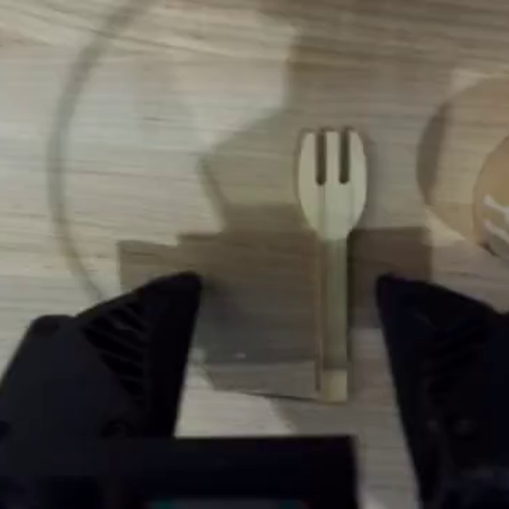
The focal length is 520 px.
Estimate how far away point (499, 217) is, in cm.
17.0
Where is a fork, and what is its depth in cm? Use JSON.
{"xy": [332, 156], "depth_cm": 19.1}
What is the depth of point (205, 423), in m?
0.231
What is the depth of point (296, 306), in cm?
21.2
